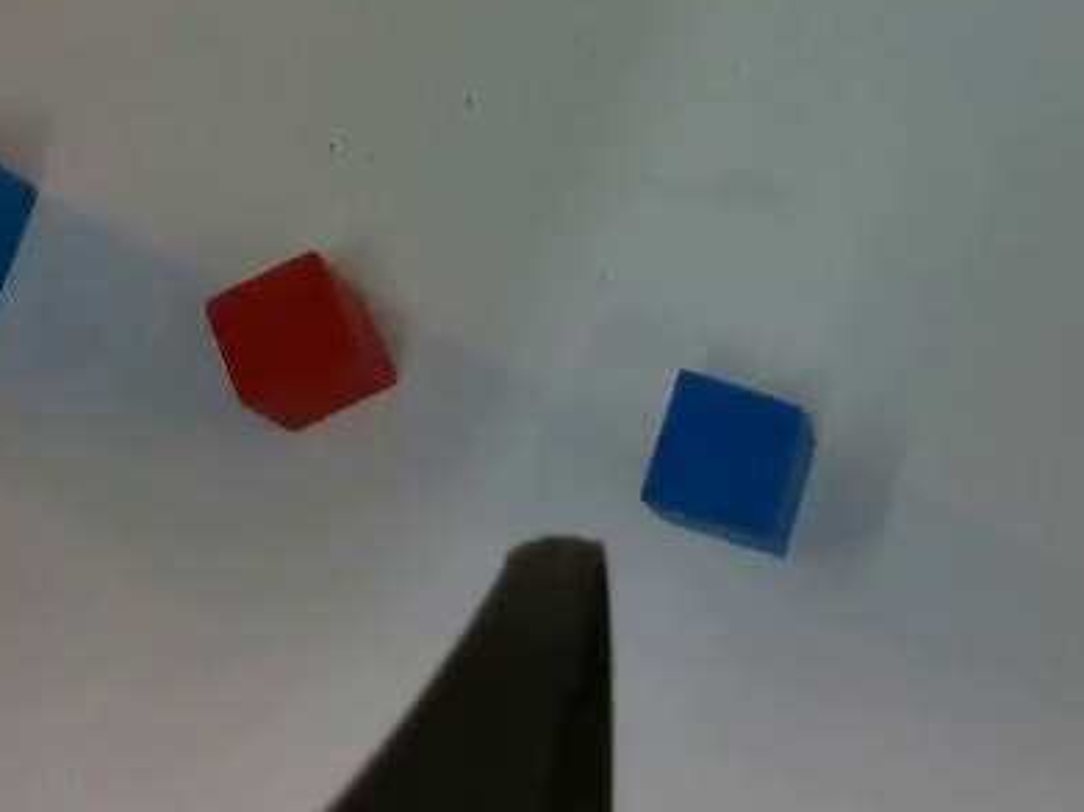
**Question:** Which side of the small blue block at x=730, y=464, left or right as the camera sees it, would you poke so that it slides closer to the red block at x=306, y=356?
**Answer:** right

**Question:** Would someone who claims the small blue block at x=730, y=464 lies right of the image centre be mistaken?
**Answer:** no

**Question:** Would shoving the red block at x=306, y=356 leftward bring it closer to the middle of the picture?
**Answer:** no

